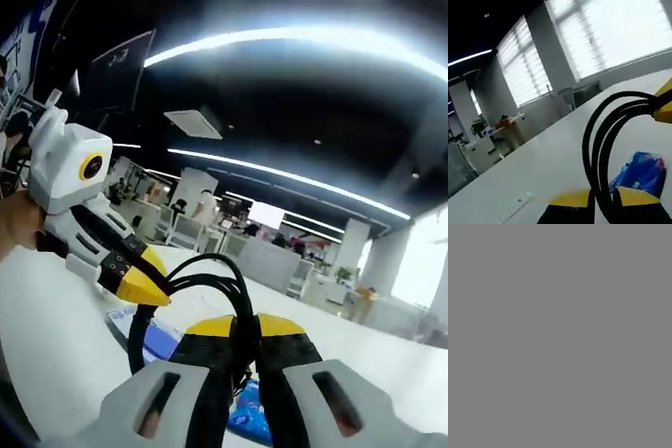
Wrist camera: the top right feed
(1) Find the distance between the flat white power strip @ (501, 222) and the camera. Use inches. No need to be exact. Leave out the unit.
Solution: 16
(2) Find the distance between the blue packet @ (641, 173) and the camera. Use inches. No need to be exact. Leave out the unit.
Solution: 12
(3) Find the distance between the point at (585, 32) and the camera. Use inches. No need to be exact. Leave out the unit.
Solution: 95
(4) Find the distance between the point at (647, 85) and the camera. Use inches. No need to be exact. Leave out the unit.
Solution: 43
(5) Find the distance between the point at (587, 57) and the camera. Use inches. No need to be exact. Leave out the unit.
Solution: 102
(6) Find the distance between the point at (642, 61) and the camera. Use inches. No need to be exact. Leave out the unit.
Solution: 77
